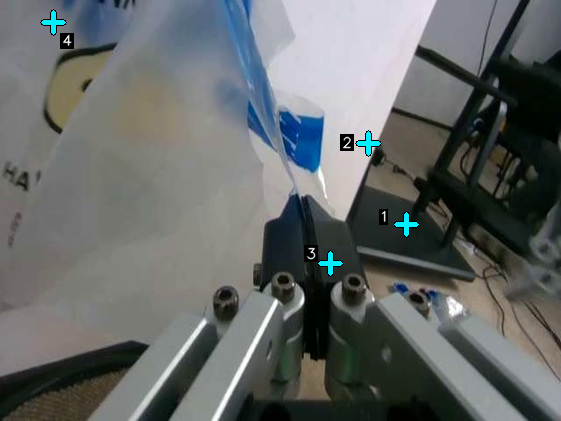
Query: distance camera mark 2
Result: Depth: 62.6 centimetres.
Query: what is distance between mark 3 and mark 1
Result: That's roughly 134.7 centimetres.
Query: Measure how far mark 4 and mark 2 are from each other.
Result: It comes to 54.9 centimetres.
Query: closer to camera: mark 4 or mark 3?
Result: mark 3
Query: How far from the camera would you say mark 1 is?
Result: Roughly 131.8 centimetres.
